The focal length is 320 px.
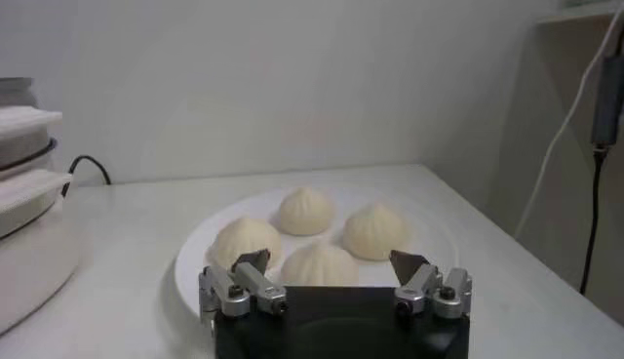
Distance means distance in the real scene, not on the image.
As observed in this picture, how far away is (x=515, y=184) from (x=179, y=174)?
75.3cm

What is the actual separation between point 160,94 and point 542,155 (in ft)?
2.694

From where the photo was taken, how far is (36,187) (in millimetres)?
300

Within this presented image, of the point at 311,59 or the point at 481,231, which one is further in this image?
the point at 311,59

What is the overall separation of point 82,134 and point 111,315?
421mm

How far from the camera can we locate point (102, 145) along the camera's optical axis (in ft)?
2.002

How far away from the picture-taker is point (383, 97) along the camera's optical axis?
62.7 centimetres

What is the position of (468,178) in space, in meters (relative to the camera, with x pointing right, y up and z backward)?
(0.348, 0.006, -0.725)

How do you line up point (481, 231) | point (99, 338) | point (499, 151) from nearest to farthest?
1. point (99, 338)
2. point (481, 231)
3. point (499, 151)

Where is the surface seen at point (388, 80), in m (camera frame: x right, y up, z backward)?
(0.141, 0.193, -0.615)

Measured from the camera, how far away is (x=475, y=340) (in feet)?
0.959

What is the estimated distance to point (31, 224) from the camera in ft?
1.071

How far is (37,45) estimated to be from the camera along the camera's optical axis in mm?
537

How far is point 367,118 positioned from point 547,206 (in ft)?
1.686

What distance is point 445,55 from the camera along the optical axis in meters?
0.607

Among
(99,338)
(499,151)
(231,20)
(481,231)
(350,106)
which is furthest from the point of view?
(499,151)

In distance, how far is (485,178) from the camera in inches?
28.70

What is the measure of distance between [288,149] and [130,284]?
0.370 metres

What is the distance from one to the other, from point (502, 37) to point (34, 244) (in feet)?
2.563

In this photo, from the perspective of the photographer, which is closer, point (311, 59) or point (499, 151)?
point (311, 59)

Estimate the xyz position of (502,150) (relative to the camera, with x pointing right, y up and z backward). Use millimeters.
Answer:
(416, 67, -706)

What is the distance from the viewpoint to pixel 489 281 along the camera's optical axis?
0.369 meters

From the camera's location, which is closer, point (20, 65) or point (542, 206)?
point (20, 65)
